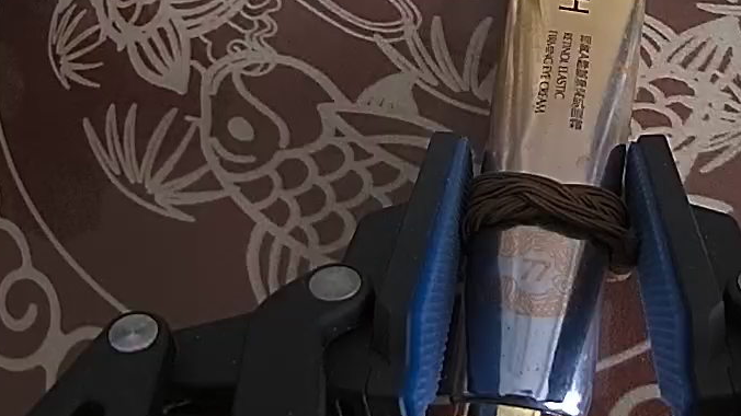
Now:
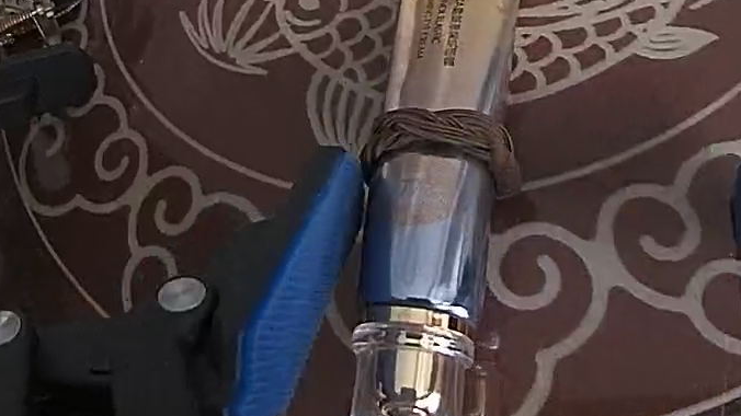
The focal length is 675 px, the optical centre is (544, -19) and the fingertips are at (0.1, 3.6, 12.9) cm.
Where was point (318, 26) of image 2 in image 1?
[253, 165]
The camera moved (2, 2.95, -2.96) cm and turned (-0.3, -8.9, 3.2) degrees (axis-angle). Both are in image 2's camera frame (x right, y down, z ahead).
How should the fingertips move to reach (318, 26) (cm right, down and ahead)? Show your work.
In image 1: (253, 165)
Lens distortion: too large to triangulate
Estimated depth ≈ 16.7 cm
Right of the camera ≈ -5.8 cm
Down from the camera ≈ 1.2 cm
Offset = (right, down, depth) - fingertips = (-5.8, 1.2, 16.7) - (0.1, 3.6, 12.9) = (-5.9, -2.4, 3.8) cm
Between the fingers? no
